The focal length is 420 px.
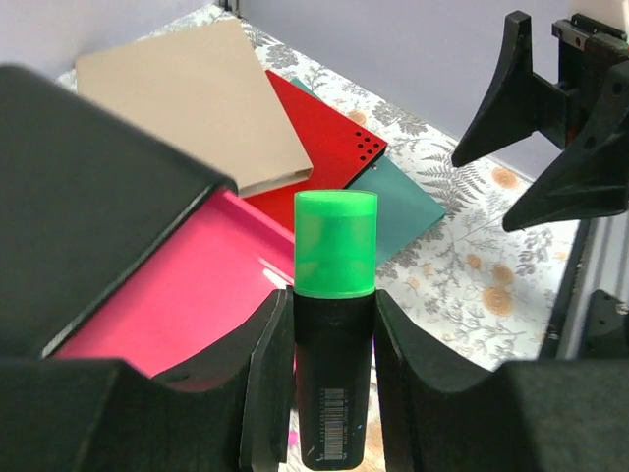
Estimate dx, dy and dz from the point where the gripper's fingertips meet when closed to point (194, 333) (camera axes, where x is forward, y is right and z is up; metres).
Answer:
(0.133, -0.085, -0.044)

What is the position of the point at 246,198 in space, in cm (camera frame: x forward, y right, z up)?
(50.1, -7.9, 4.4)

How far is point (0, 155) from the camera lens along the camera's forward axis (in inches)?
10.78

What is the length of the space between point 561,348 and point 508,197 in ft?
0.741

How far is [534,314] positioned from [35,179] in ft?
1.652

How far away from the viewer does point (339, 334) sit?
0.446ft

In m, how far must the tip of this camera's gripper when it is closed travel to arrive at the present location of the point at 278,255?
0.176

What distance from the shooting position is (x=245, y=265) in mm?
315

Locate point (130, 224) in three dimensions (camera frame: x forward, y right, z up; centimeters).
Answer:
(26.0, -11.0, 0.7)

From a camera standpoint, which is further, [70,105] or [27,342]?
[70,105]

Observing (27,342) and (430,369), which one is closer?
(430,369)

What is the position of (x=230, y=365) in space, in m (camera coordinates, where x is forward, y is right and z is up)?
(0.080, -0.016, -0.024)

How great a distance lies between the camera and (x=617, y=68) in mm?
223

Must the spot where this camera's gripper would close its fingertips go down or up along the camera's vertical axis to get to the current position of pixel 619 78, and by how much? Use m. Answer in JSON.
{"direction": "up", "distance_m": 0.107}

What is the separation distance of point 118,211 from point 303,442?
18.3 centimetres

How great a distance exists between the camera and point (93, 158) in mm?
284

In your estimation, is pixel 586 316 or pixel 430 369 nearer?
pixel 430 369

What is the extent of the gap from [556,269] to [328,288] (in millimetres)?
510

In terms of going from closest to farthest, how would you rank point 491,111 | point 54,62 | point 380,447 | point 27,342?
1. point 27,342
2. point 491,111
3. point 380,447
4. point 54,62

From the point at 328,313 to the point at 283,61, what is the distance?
63.7 cm

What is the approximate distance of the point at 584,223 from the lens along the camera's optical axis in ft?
1.955

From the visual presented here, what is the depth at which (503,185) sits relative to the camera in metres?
0.607

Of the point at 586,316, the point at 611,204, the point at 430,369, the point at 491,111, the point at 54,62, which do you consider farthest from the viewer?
the point at 54,62

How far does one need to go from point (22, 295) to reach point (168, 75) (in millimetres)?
432

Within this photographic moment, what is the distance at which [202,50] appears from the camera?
1.976 feet

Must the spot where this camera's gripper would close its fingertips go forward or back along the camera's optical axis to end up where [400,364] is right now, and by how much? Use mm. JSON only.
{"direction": "back", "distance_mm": 69}

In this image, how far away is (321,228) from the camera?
0.417 ft
